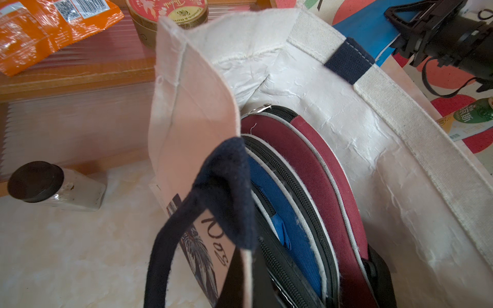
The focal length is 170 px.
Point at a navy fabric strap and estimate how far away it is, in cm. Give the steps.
Position in the image: (351, 61)
Endpoints: (336, 50), (363, 74)
Size in pixels = sqrt((363 - 336)^2 + (74 - 50)^2) = 36 px
Real size: about 3.4 cm
Distance from the camera = focal length * real size / size in pixels = 170 * 3.4 / 36 = 16.1 cm
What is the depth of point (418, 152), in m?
0.147
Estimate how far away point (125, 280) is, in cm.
25.1
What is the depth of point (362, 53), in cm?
15.8
